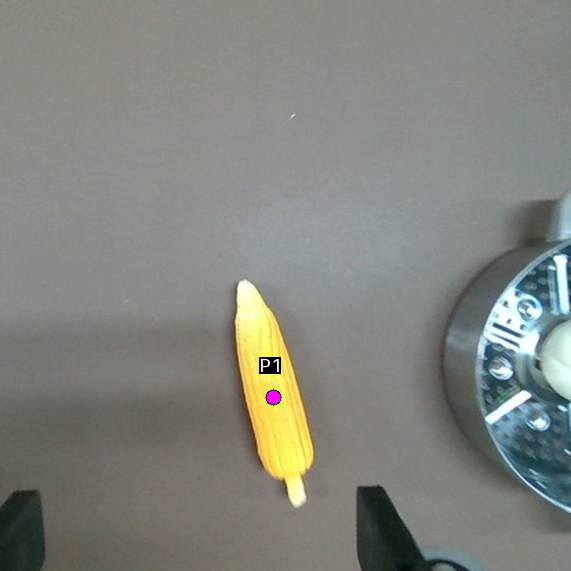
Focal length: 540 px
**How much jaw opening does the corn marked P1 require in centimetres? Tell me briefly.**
In reality, the corn marked P1 is 4.9 centimetres wide.

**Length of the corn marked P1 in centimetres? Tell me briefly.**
The real-world length of the corn marked P1 comes to approximately 21.4 centimetres.

